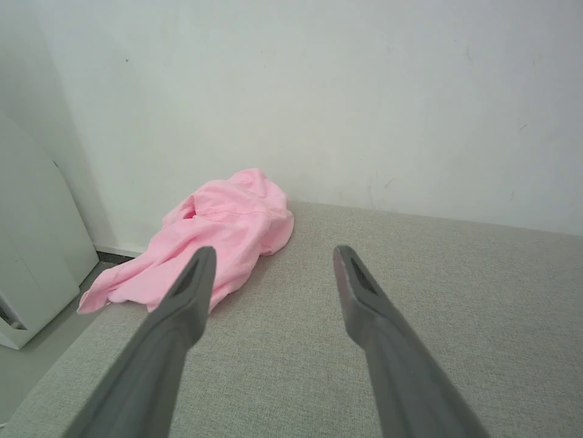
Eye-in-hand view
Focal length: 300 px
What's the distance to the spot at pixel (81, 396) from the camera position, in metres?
I'd estimate 0.241 metres.
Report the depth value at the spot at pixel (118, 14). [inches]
It's roughly 22.2 inches from the lens.
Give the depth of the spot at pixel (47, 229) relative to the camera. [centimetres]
The depth is 73.4 centimetres.
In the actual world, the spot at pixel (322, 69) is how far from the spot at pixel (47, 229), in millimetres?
Roughly 761 millimetres.
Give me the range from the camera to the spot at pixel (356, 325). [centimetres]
Roughly 8.2 centimetres.
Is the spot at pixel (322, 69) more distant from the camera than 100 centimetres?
Nope.
